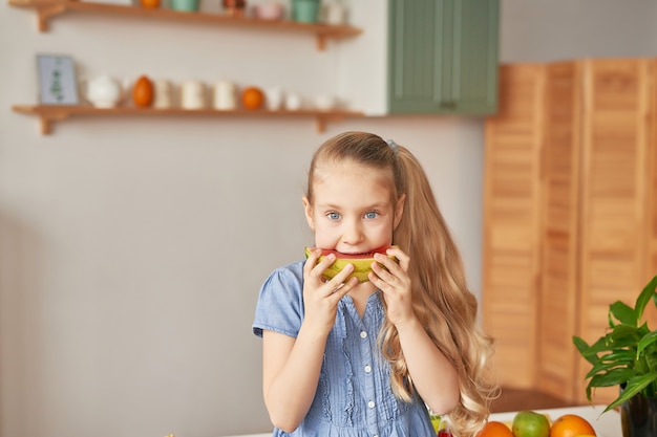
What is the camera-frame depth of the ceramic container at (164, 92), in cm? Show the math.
Opposite edges: (163, 78), (163, 109)
True size across the line of sight ≈ 13.3 cm
Size in the image = 109 − 78 = 31 px
Focal length ≈ 830 px
Distance = focal length × true size / size in the image = 830 × 13.3 / 31 = 356.1 cm
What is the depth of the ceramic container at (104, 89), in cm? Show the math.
Opposite edges: (86, 91), (121, 91)
True size across the line of sight ≈ 14.8 cm
Size in the image = 121 − 86 = 35 px
Distance = focal length × true size / size in the image = 830 × 14.8 / 35 = 351.0 cm
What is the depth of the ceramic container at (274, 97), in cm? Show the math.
Opposite edges: (274, 86), (274, 110)
True size across the line of sight ≈ 11.2 cm
Size in the image = 110 − 86 = 24 px
Distance = focal length × true size / size in the image = 830 × 11.2 / 24 = 387.3 cm
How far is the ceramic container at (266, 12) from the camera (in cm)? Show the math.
Opposite edges: (253, 10), (284, 10)
True size across the line of sight ≈ 14.4 cm
Size in the image = 284 − 253 = 31 px
Distance = focal length × true size / size in the image = 830 × 14.4 / 31 = 385.5 cm
